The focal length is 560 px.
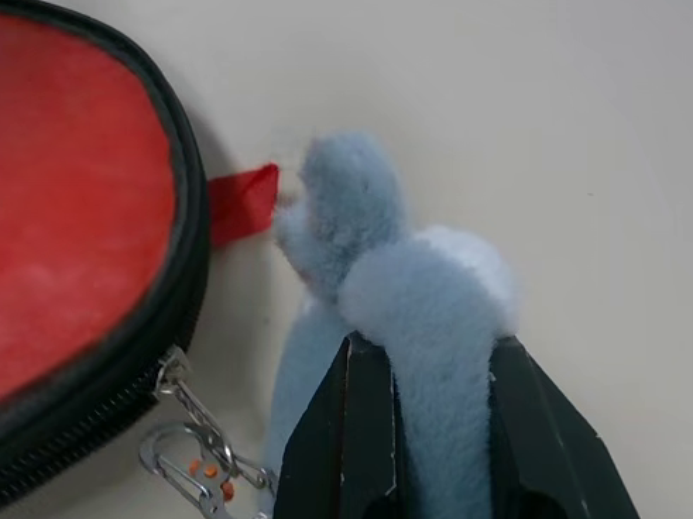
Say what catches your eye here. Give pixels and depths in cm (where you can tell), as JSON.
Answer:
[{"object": "fluffy grey-blue charm", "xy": [390, 277], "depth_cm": 8.3}, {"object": "small chain", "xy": [199, 460]}]

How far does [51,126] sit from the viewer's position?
0.162m

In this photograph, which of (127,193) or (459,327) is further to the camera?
(127,193)

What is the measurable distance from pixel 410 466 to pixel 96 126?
0.141 m

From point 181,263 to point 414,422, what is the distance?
3.67 inches

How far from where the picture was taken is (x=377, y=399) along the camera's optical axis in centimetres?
6.8

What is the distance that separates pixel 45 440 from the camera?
123 millimetres

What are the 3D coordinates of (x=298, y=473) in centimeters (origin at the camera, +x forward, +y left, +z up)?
(6.2, 0.5, -2.4)

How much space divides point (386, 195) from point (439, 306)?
0.072ft

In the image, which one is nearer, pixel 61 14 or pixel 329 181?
pixel 329 181

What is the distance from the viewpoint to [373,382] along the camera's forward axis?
2.82 inches

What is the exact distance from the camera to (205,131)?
18.8 centimetres

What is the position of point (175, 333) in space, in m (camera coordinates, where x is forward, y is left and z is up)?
(0.144, 0.043, -0.019)

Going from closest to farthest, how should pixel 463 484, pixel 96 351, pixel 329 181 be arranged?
pixel 463 484 → pixel 329 181 → pixel 96 351

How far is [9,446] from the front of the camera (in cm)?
11.8

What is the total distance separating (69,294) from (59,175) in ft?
0.122

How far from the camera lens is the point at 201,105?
0.192 m

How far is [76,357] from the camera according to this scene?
127 mm
